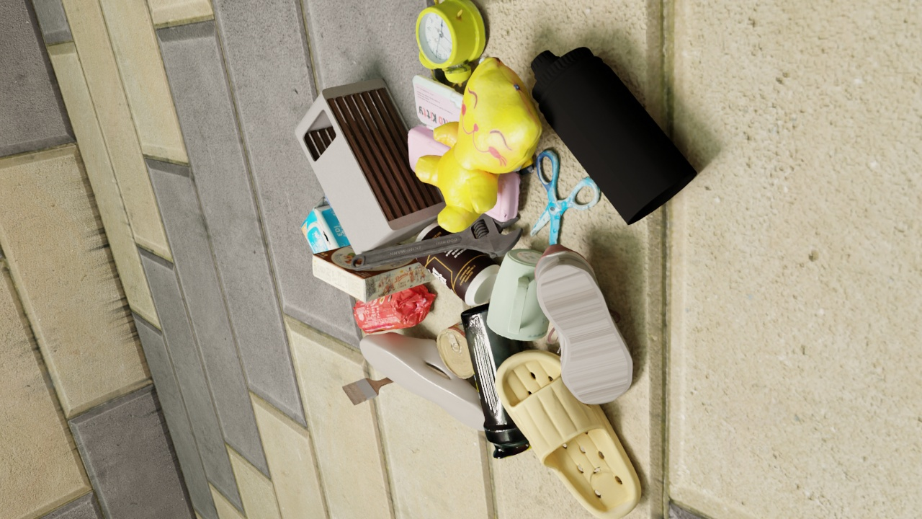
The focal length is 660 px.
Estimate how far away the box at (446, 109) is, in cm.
88.9
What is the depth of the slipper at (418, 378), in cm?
111.9
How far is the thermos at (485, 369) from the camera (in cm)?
96.8
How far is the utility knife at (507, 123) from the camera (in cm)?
84.5
